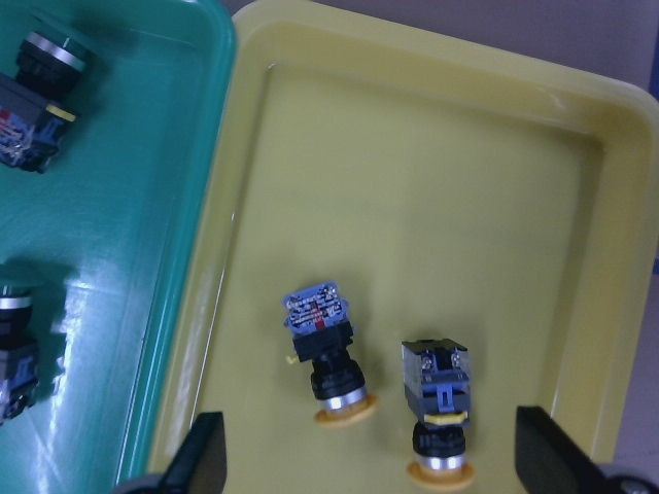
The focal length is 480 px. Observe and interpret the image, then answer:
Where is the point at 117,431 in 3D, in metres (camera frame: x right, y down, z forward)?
(-0.120, 0.104, 0.269)

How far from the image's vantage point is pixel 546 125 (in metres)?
0.292

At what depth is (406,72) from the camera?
0.273 metres

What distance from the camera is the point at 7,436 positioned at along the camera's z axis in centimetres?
26.6

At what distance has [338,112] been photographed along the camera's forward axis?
282mm

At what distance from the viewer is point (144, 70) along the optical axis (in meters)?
0.270

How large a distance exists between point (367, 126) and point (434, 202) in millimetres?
60

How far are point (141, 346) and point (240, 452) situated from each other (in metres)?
0.085

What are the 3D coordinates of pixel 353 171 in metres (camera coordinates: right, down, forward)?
(0.013, -0.045, 0.283)

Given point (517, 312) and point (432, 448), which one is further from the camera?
point (517, 312)

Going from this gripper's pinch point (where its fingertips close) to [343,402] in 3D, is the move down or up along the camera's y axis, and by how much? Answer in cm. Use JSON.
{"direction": "down", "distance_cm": 2.5}

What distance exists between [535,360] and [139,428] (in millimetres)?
230

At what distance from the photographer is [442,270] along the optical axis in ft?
0.947

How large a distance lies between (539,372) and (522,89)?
16.9 cm

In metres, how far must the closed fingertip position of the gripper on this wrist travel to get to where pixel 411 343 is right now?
0.129

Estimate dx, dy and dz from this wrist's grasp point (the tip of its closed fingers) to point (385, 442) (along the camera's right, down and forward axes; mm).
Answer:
(21, 60, 130)

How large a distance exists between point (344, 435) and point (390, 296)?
88 millimetres

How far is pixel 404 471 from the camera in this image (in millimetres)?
291

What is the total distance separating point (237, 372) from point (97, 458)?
9.0 cm

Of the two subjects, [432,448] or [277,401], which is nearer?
[432,448]

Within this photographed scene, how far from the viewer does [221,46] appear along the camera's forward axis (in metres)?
0.245

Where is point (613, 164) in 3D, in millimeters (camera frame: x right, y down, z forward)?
(171, -50, 290)

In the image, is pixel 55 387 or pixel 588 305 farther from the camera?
pixel 588 305

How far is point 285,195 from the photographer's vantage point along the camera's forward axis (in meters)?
0.280

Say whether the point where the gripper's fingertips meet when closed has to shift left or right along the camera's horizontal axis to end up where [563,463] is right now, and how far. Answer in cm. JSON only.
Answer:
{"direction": "right", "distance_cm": 4.4}
